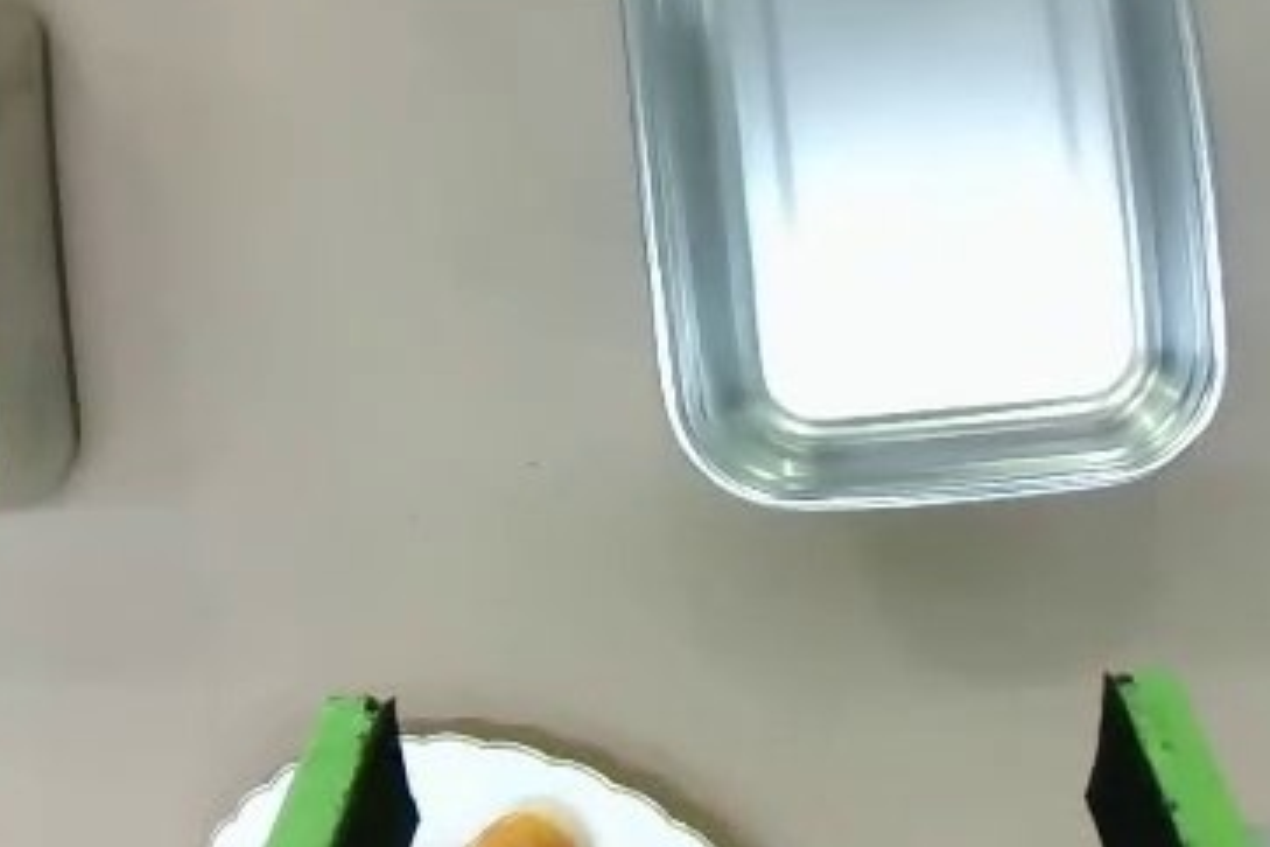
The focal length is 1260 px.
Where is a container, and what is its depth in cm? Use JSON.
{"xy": [921, 117], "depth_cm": 32.5}
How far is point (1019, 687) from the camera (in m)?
0.328
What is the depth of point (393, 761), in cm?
13.4
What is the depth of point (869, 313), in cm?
33.1
